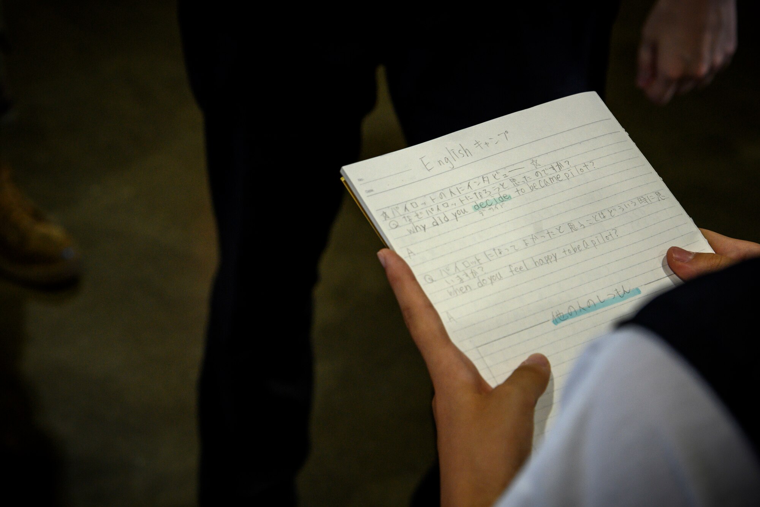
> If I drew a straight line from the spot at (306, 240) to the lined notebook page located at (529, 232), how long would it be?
22.5 cm
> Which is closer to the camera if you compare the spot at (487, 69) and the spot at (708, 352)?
The spot at (708, 352)
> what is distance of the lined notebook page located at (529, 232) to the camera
42.6 cm
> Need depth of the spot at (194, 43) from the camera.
52.5 cm
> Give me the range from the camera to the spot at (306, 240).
61.1 cm
